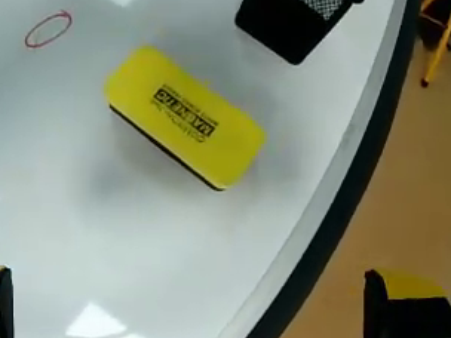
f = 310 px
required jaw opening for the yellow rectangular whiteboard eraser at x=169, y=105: 5.1 centimetres
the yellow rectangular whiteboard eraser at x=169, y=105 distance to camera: 20.5 centimetres
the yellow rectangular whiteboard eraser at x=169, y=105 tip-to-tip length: 10.9 centimetres
